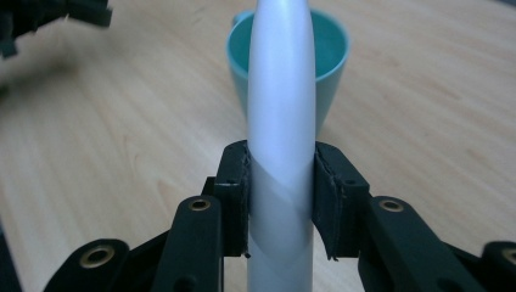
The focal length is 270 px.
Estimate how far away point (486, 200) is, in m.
0.215
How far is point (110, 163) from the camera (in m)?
0.259
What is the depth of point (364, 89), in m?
0.285
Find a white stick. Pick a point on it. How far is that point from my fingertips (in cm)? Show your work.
Where the fingertips would meet: at (278, 161), depth ≈ 11.2 cm
White stick: at (281, 59), depth ≈ 8.5 cm
Forward = object depth - fingertip depth = 8.5 - 11.2 = -2.7 cm
Right of the fingertips ≈ -0.1 cm
Down from the fingertips ≈ -3.4 cm
Straight-line distance = √(forward² + right² + down²) = √((-2.7)² + (-0.1)² + (-3.4)²) = 4.3 cm
